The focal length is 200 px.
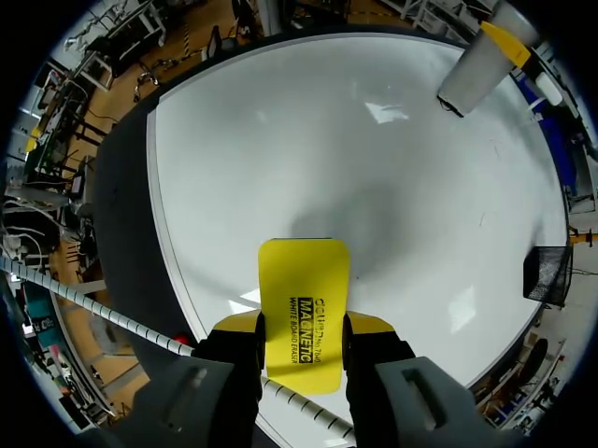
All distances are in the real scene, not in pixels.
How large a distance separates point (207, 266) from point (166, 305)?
0.08 meters

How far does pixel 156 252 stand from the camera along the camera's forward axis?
17.1cm

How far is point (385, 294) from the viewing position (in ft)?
0.53

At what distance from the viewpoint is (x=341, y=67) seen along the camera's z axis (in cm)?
17.4

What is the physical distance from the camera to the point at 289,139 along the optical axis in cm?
17.1

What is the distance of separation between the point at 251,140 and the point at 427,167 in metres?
0.18

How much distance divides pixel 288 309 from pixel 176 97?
0.29m

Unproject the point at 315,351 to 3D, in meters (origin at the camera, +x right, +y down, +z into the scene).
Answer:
(0.007, 0.073, 0.101)

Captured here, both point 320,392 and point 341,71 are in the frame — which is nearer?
point 320,392

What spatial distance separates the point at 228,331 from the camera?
81mm

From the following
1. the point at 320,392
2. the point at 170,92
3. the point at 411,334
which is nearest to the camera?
the point at 320,392

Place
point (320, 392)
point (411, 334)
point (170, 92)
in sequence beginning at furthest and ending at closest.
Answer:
point (170, 92)
point (411, 334)
point (320, 392)

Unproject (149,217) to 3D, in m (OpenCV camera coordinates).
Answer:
(-0.174, -0.012, 0.173)

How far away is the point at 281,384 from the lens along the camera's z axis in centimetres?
10.0

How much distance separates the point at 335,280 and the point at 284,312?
3.3 centimetres

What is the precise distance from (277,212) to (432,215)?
5.83 inches

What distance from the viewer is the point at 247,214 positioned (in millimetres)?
168

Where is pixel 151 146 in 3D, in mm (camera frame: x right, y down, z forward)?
(-191, -104, 176)

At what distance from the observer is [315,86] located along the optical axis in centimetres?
17.3

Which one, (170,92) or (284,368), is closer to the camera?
(284,368)

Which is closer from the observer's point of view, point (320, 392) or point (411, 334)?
point (320, 392)

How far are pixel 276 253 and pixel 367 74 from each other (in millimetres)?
229

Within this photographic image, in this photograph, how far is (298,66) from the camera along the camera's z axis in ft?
0.58
